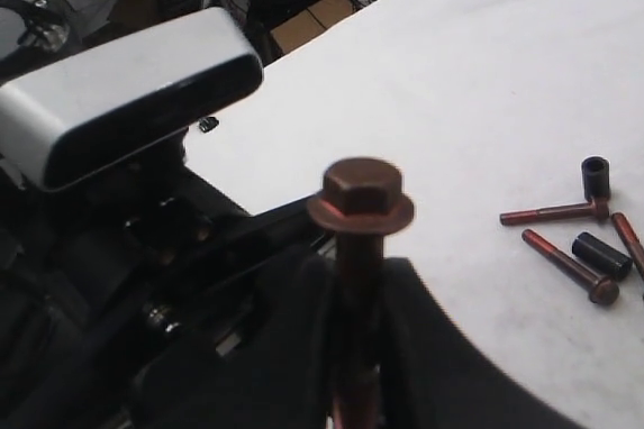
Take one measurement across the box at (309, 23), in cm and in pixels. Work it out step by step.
Real size ≈ 29.0 cm
Endpoints: (278, 43), (347, 0)
Apparent size = sqrt((347 - 278)^2 + (43 - 0)^2) = 81 px
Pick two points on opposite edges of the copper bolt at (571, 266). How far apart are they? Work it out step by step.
Real size ≈ 7.3 cm
Endpoints: (526, 230), (614, 300)
Apparent size = sqrt((614 - 526)^2 + (300 - 230)^2) = 112 px
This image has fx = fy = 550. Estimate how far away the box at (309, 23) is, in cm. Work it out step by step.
Distance = focal length * real size / apparent size = 550 * 29.0 / 81 = 196.9 cm
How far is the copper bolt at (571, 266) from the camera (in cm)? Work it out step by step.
Distance = focal length * real size / apparent size = 550 * 7.3 / 112 = 35.8 cm
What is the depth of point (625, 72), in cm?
47.9
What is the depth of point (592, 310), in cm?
35.0
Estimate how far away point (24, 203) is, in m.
0.201
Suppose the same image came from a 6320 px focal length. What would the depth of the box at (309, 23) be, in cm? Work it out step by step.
Distance = focal length * real size / apparent size = 6320 * 29.0 / 81 = 2262.7 cm
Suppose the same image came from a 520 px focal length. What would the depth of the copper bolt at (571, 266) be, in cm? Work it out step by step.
Distance = focal length * real size / apparent size = 520 * 7.3 / 112 = 33.9 cm
